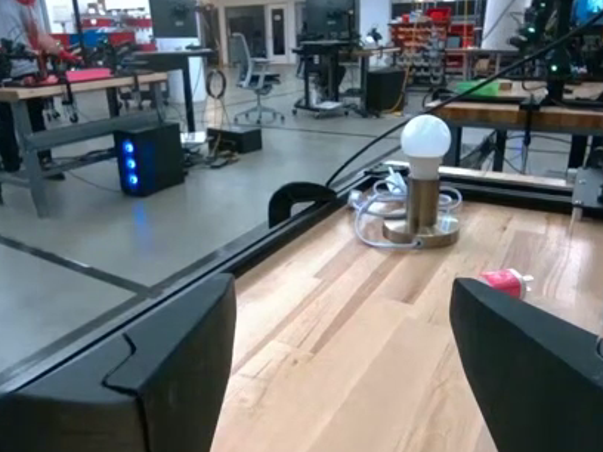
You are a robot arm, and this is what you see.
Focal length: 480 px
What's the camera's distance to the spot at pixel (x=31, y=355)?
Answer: 1.630 metres
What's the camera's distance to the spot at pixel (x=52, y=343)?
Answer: 1.691 metres
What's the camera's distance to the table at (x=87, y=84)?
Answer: 2.546 metres
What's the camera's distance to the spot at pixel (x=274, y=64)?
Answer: 5.046 metres
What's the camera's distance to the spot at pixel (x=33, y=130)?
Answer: 3.101 metres
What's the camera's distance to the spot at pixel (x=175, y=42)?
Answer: 3.729 metres
